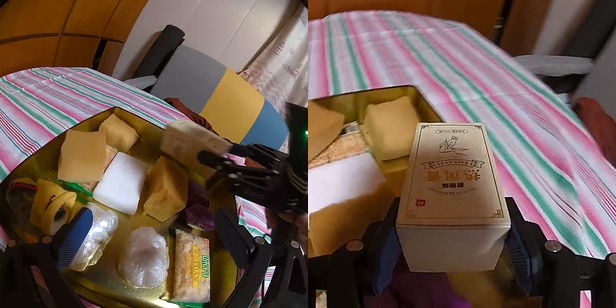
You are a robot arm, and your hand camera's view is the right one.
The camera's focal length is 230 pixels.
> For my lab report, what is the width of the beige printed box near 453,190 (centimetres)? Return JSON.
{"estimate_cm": 5.1}
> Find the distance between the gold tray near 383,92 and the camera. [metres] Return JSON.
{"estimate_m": 0.268}
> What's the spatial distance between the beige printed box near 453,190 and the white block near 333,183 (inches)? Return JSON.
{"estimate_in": 5.4}
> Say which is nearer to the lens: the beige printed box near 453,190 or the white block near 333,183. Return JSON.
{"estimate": "beige printed box"}
